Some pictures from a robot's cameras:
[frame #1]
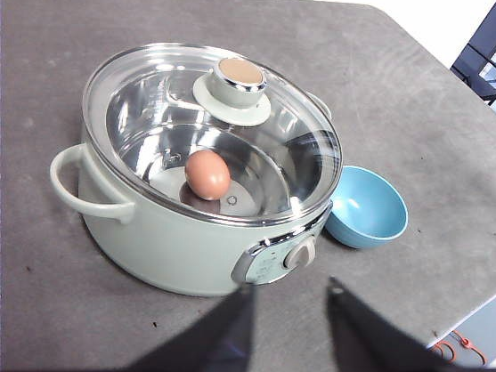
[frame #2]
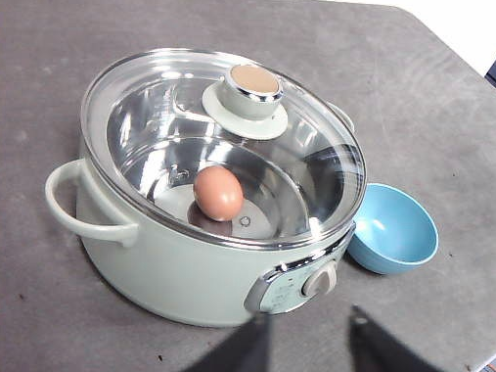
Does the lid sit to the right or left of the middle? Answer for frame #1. left
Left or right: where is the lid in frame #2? left
